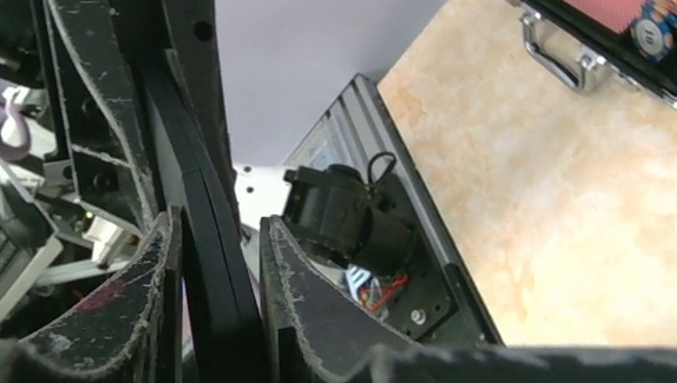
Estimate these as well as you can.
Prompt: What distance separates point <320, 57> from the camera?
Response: Looks like 83 cm.

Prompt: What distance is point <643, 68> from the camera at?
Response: 46 cm from the camera.

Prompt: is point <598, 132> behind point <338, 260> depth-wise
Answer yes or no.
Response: no

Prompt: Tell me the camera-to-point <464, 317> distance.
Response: It's about 56 cm away.

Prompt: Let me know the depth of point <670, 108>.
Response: I'd say 48 cm.

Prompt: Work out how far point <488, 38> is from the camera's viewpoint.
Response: Around 66 cm.

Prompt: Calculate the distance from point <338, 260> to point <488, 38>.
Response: That's roughly 29 cm.

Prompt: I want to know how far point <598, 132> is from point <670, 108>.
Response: Best guess: 5 cm.

